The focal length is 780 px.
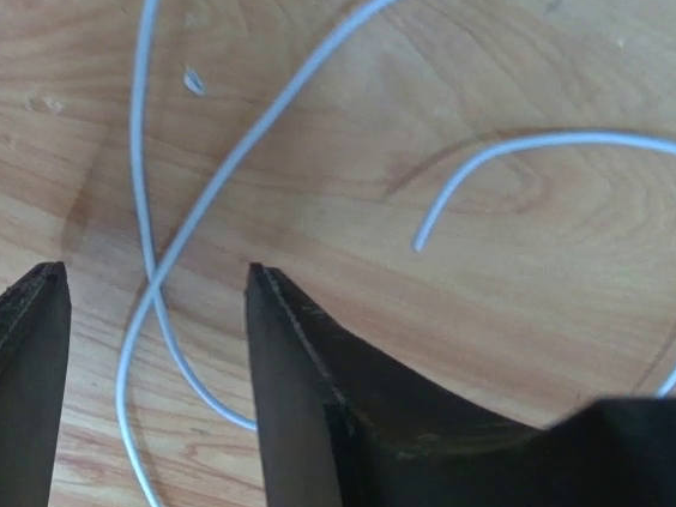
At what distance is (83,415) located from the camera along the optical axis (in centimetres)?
17.5

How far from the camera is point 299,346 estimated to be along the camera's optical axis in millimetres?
100

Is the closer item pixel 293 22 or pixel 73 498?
pixel 293 22

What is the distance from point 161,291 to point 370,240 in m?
0.04

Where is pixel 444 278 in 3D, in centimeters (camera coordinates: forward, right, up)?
(17.1, 2.1, -0.5)

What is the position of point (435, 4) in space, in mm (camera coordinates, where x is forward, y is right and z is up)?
(136, 16, 43)

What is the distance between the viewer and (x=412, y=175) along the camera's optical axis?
0.15 meters

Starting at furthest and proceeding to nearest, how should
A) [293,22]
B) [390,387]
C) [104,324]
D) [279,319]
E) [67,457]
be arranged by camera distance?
[67,457] → [104,324] → [293,22] → [279,319] → [390,387]

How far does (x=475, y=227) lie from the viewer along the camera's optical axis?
0.17 metres

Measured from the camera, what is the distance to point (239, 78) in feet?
0.45

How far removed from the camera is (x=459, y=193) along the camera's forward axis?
160 millimetres

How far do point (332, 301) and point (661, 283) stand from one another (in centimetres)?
6.9

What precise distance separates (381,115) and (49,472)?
85mm

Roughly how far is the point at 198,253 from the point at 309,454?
3.11 inches

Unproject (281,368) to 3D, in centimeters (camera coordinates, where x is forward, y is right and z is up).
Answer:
(10.4, -0.8, -1.5)

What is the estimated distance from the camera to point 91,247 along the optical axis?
5.88 inches

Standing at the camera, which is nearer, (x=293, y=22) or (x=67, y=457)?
(x=293, y=22)

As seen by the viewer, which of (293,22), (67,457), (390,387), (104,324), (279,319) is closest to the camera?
(390,387)

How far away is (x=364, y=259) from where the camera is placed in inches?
6.48

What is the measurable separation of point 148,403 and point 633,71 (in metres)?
0.12

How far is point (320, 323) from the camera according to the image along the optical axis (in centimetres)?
11.3

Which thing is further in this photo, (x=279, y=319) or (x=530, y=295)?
(x=530, y=295)

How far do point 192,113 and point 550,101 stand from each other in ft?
0.22
